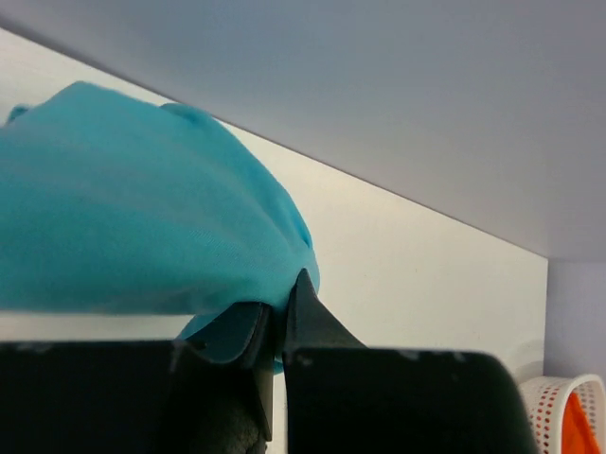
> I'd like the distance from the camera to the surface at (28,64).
10.2 inches
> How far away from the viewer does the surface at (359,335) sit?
17.3 inches
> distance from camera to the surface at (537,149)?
11.3 inches
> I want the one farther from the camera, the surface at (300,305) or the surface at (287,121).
The surface at (287,121)
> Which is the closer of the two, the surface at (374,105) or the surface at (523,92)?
The surface at (523,92)
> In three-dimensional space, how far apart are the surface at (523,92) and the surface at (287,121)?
6.9 inches
